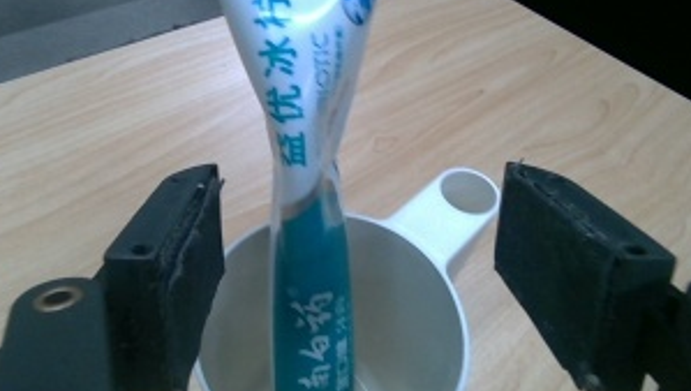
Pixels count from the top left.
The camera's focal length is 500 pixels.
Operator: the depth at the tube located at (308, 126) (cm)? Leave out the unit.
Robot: 9.0
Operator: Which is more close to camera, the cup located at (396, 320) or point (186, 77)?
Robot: cup located at (396, 320)
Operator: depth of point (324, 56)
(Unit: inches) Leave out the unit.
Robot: 4.1
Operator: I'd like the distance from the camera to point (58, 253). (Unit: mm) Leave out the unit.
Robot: 246
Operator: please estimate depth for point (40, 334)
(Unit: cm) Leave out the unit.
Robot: 5.8
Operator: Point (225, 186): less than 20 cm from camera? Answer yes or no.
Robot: No.
